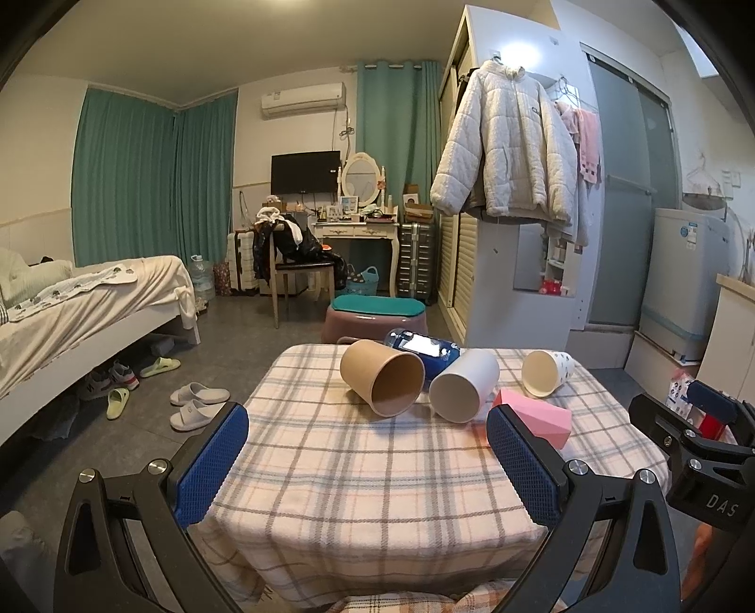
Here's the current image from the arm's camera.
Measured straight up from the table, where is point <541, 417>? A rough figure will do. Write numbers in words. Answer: Two inches
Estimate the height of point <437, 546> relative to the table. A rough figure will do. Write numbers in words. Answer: Zero inches
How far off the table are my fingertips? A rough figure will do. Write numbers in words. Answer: Six inches
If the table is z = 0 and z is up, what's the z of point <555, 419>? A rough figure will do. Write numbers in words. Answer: Two inches
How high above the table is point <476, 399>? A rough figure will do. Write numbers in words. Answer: Two inches
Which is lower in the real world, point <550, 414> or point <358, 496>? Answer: Point <358, 496>
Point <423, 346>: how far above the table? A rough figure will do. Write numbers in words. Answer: Two inches
